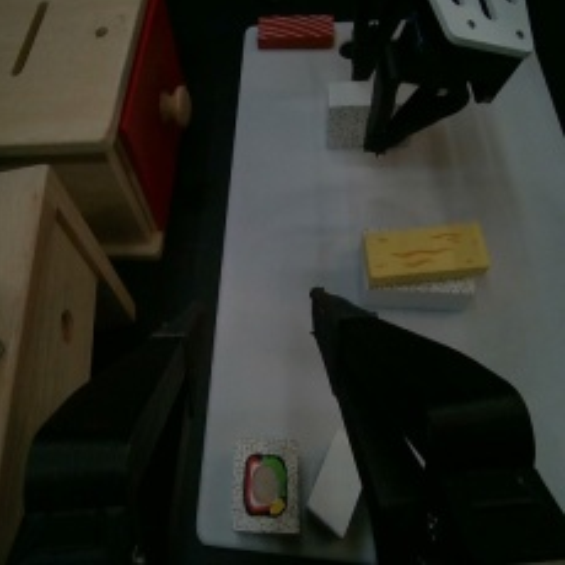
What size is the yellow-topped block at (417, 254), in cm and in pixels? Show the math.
Actual span ≈ 7.3 cm
Edge pixels: (367, 259), (485, 249)
Apparent span = √((485 - 367)² + (259 - 249)²) = 118 px
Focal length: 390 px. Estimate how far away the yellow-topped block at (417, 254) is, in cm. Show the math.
Depth = focal length × actual span / apparent span = 390 × 7.3 / 118 = 24.1 cm
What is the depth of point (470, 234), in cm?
24.5
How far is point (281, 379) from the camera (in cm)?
25.2
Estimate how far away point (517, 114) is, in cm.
30.7
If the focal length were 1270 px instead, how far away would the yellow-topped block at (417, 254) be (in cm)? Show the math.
Depth = focal length × actual span / apparent span = 1270 × 7.3 / 118 = 78.6 cm
